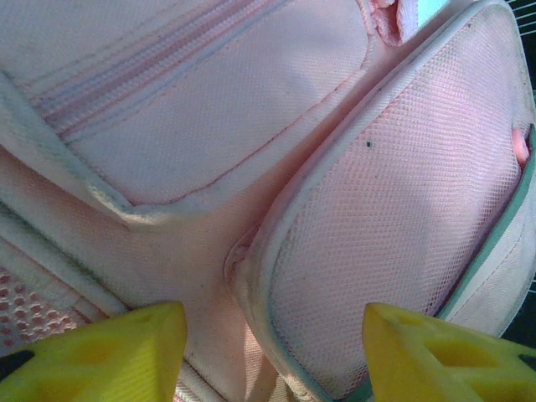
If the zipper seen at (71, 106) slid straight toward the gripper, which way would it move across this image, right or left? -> Right
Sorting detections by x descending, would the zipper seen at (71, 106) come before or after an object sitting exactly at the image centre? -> After
